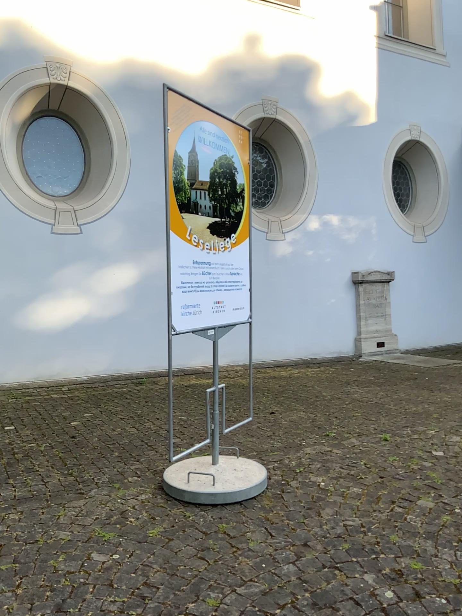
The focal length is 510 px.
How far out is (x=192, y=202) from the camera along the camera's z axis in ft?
9.71

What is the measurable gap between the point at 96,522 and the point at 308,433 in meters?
2.07

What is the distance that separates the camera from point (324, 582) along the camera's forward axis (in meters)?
2.11

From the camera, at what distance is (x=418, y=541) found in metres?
2.42

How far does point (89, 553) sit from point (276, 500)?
107cm

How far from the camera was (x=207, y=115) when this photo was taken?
9.63 feet

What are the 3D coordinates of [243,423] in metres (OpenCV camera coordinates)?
(0.11, 1.07, 4.47)

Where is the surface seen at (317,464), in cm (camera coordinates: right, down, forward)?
(59, 110, 345)

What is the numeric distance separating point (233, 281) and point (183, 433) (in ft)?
5.78

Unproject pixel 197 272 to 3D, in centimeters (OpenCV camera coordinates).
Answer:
(-19, -17, 300)

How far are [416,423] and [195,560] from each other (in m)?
2.84

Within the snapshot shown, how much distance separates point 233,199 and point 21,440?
8.42ft

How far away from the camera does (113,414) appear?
4.99m

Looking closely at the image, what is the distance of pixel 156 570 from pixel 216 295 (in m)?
1.56

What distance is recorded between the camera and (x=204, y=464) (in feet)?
10.4

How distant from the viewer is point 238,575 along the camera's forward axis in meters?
2.16

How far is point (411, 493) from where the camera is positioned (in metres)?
2.97

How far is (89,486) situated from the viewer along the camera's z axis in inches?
122
